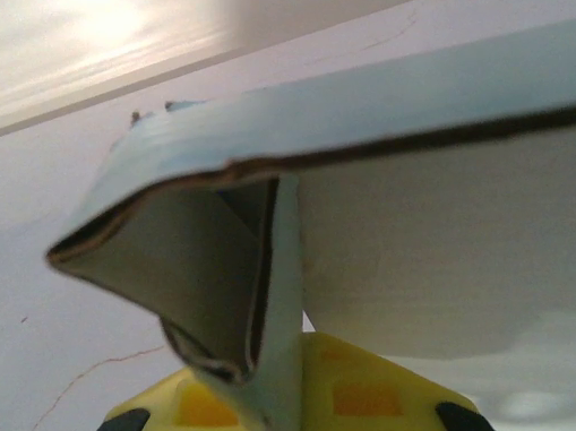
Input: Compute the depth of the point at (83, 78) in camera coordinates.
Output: about 434 millimeters
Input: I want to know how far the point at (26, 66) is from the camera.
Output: about 419 millimeters
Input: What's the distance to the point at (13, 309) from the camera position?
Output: about 238 millimeters
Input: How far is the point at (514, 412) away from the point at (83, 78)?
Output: about 449 millimeters
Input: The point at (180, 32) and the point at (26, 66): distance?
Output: about 153 millimeters
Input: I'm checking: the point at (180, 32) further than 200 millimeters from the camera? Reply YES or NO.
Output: YES
